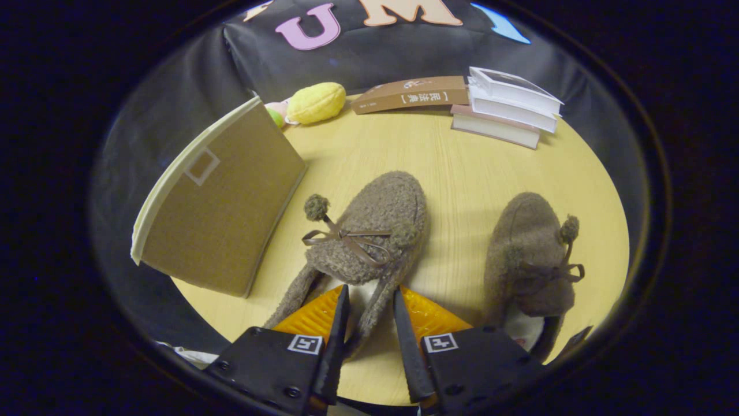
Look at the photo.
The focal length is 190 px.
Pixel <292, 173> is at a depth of 11.6 inches.
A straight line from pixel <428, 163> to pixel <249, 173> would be 10.1 inches long.
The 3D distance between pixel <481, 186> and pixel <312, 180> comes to 10.6 inches.
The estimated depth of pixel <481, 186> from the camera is 8.9 inches.
